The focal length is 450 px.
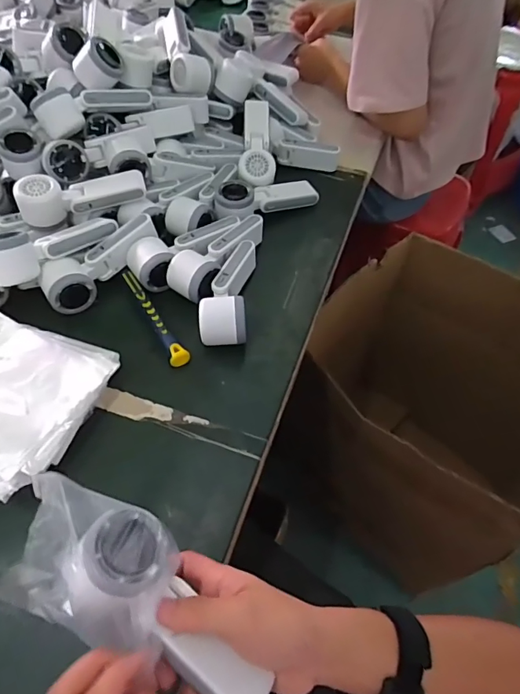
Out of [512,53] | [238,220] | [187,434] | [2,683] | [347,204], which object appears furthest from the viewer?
[512,53]

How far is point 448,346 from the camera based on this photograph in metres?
1.06

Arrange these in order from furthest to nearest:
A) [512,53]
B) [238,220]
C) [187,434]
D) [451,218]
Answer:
1. [512,53]
2. [451,218]
3. [238,220]
4. [187,434]

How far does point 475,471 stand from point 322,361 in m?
0.50

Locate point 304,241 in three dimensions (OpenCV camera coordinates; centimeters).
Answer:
(6.7, -15.6, 67.2)

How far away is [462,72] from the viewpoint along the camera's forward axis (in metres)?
0.76

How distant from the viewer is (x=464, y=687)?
1.147ft

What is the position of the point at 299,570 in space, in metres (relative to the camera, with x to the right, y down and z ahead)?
(0.052, 0.294, 0.593)

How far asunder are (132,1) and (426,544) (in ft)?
4.38

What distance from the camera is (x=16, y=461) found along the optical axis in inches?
16.80

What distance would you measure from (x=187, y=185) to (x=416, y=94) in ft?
1.33

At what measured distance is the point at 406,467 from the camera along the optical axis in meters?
0.68

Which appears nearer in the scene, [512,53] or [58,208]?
[58,208]

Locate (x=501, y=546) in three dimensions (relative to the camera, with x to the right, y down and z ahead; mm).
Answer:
(343, 283, 641)

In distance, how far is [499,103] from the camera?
145.7 cm

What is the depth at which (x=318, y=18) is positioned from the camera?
0.93 m

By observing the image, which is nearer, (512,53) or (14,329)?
(14,329)

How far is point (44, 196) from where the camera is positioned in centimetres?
59.3

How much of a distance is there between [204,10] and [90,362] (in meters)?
1.14

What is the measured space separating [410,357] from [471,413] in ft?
0.66

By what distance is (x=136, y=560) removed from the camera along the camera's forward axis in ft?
1.00

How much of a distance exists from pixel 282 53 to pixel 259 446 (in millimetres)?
799

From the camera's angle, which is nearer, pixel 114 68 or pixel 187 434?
pixel 187 434
